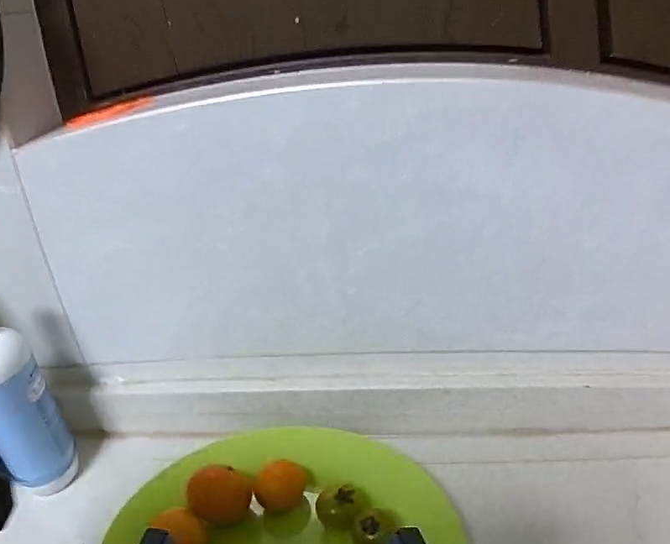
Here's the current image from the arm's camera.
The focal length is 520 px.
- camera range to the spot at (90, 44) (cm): 34.2
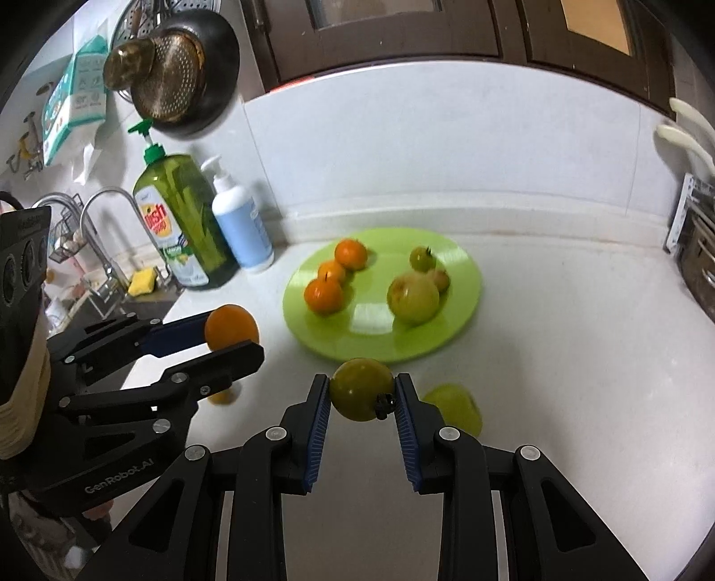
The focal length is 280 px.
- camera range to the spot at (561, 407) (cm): 17.5
